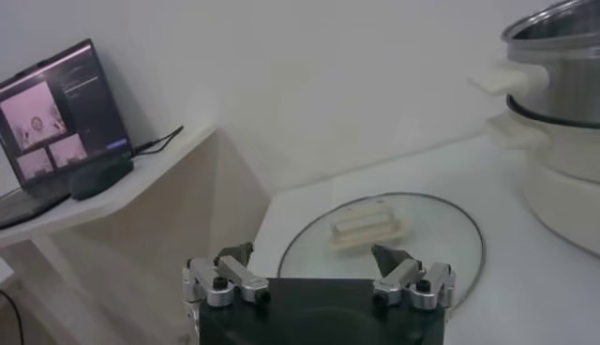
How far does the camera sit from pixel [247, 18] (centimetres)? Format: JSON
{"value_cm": 58.7}

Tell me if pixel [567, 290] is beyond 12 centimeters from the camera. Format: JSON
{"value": true}

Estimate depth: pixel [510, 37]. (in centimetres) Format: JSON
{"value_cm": 33.2}

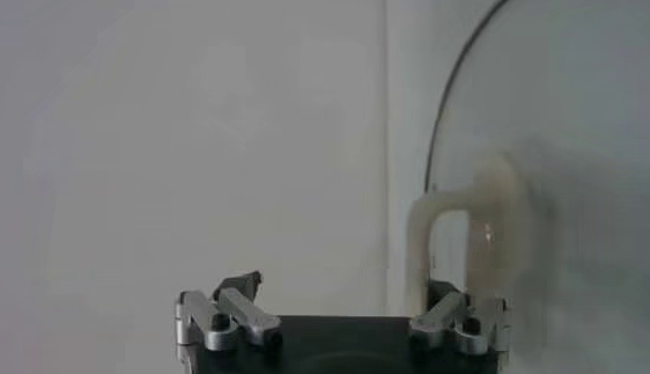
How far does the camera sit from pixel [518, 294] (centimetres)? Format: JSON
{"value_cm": 21.7}

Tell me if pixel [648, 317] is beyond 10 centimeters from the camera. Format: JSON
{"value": true}

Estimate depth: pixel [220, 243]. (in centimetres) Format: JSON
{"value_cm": 45.1}

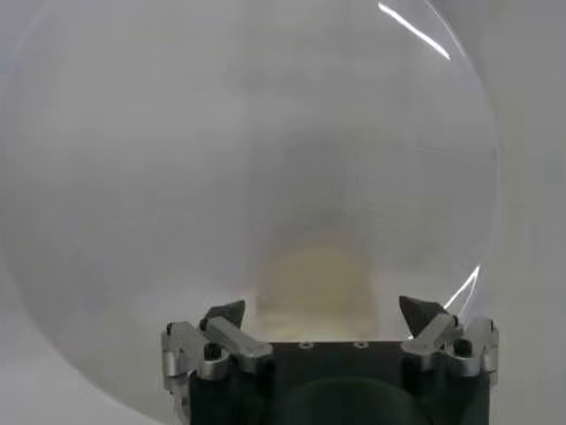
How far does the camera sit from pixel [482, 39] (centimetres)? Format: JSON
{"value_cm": 27.6}

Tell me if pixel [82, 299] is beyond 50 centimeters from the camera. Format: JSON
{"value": false}

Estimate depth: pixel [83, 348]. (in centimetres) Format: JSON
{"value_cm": 23.2}

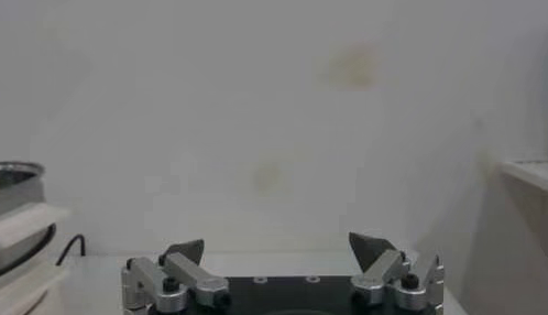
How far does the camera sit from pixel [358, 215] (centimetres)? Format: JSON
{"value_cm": 65.2}

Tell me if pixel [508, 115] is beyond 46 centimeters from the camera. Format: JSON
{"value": true}

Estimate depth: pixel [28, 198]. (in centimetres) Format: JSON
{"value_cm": 35.0}

